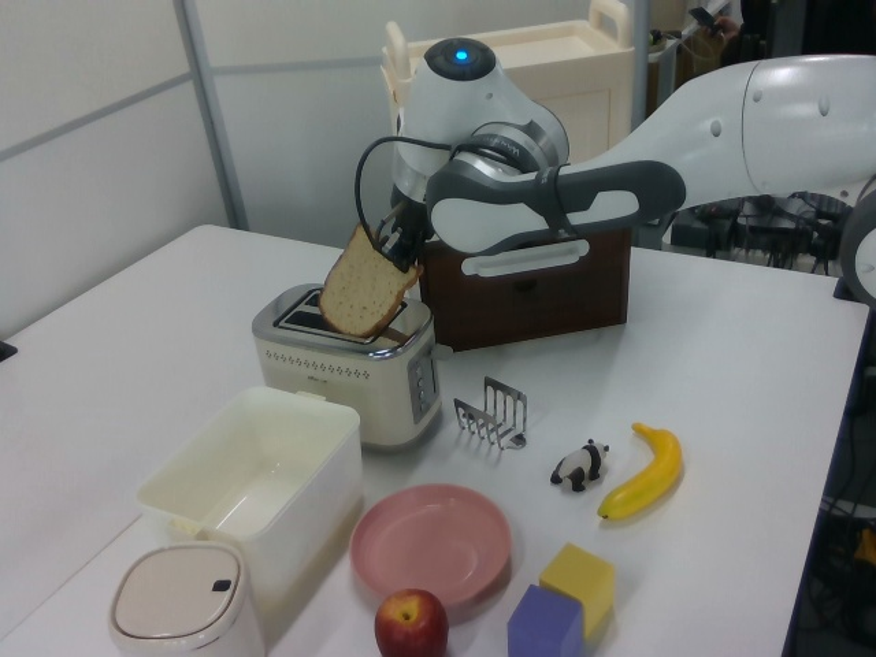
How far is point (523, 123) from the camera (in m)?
0.831
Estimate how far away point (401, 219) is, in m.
0.996
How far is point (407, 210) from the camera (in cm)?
97.9
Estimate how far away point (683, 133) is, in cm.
68.9
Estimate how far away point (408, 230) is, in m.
1.010
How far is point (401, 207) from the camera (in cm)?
98.2
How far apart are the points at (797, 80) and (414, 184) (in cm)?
41.8
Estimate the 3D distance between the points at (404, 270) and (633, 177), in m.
0.467
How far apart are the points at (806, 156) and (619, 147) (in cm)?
15.1
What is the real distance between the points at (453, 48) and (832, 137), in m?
0.372
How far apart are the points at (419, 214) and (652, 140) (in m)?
0.342
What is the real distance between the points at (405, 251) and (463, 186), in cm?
29.9
